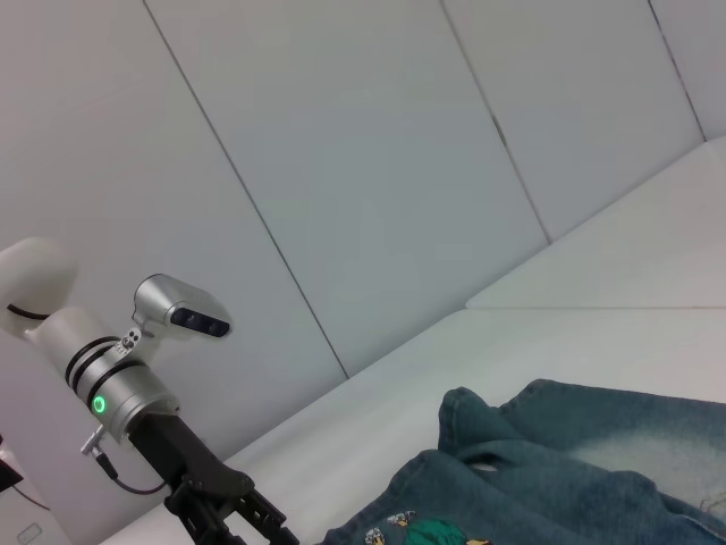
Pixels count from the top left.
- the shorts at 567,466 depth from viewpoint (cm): 44
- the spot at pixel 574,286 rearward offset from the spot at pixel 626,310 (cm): 15
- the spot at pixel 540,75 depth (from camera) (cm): 108
